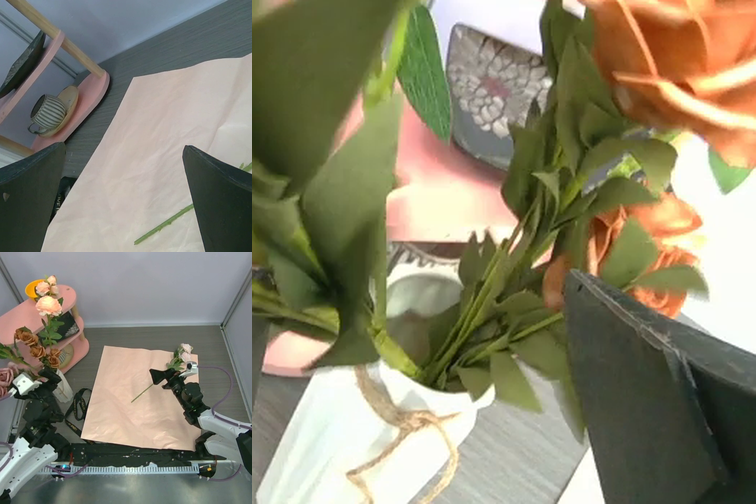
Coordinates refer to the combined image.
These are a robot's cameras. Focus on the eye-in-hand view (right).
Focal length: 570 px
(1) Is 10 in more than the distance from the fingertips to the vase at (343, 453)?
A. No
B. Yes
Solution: B
